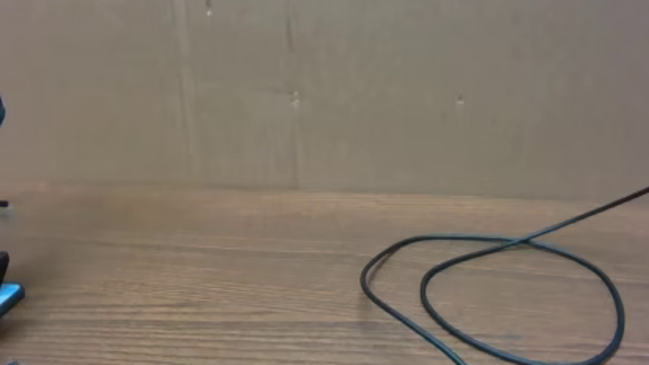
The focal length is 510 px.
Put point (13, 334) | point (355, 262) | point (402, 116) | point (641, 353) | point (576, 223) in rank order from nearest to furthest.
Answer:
point (641, 353) → point (13, 334) → point (355, 262) → point (576, 223) → point (402, 116)

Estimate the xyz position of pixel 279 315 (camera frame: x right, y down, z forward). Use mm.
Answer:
(-38, 111, 415)

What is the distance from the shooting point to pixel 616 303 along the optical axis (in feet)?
1.36

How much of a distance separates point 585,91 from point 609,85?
0.073ft

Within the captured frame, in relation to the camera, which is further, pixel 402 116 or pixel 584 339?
pixel 402 116

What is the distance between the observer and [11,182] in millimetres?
737

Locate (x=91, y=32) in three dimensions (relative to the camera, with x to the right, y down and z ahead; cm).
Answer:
(-30.1, -19.3, 64.6)

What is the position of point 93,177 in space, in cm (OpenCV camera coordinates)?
(-33.8, -0.7, 72.1)

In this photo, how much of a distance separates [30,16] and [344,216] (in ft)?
1.61

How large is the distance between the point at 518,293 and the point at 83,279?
0.40 m

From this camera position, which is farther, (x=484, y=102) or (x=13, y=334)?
(x=484, y=102)

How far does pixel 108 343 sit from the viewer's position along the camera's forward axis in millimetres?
388

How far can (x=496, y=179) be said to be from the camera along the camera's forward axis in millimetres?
609

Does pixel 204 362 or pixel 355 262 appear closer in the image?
pixel 204 362

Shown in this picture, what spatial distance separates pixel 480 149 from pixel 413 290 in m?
0.23

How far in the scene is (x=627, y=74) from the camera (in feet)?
1.79

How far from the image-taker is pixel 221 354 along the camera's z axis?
374mm

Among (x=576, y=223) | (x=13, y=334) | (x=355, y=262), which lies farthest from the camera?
(x=576, y=223)

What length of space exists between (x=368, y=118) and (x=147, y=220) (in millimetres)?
290

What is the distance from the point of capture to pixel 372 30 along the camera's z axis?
22.82 inches

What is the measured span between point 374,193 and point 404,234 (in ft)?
0.36

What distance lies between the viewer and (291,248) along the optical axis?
0.52m

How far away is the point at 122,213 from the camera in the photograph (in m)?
0.61
